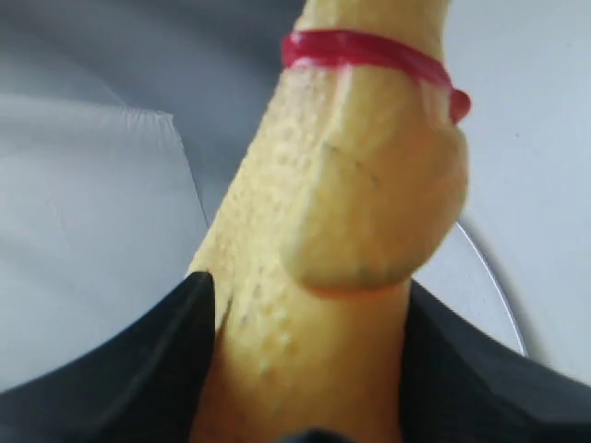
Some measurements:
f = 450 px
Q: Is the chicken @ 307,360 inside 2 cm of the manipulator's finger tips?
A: no
